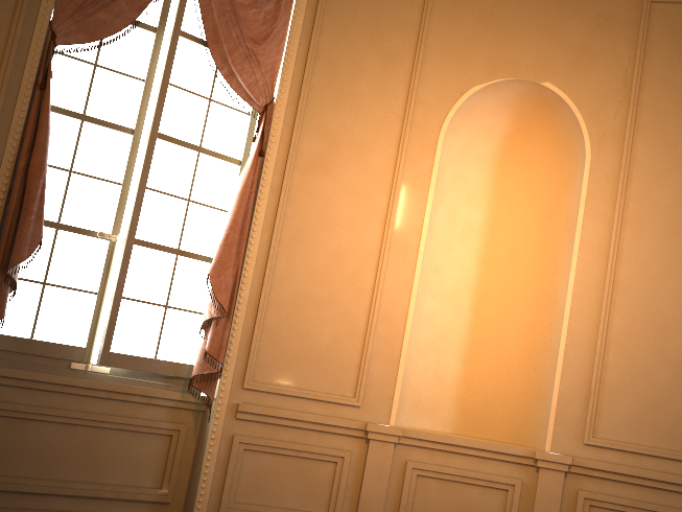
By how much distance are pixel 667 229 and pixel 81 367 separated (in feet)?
11.3

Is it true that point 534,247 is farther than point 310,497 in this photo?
Yes

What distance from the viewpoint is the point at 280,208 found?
5544 mm

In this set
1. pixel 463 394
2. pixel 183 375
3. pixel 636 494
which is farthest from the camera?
pixel 463 394

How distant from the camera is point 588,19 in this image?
574 centimetres

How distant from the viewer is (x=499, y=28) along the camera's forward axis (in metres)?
5.82

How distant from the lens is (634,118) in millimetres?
5525

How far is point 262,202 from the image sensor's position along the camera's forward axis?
18.2ft

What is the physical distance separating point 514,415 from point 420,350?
2.39 feet

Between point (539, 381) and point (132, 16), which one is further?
point (539, 381)

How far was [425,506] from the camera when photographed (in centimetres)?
543

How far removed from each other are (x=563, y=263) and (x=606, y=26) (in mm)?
1527

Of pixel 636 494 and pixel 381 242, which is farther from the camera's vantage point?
pixel 381 242

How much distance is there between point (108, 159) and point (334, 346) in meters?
1.67

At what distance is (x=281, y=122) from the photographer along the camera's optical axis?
5.61 metres

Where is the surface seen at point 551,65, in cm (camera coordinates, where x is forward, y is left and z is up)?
(574, -133, 121)

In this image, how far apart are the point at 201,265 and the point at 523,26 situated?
2505 mm

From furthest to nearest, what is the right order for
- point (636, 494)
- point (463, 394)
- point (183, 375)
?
point (463, 394) → point (183, 375) → point (636, 494)

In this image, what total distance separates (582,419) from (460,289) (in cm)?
119

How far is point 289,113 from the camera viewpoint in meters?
5.63

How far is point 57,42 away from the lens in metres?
5.07

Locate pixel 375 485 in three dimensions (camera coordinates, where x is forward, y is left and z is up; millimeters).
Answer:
(5408, -203, -1333)

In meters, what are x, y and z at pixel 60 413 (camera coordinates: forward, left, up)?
(5.21, 1.50, -0.85)
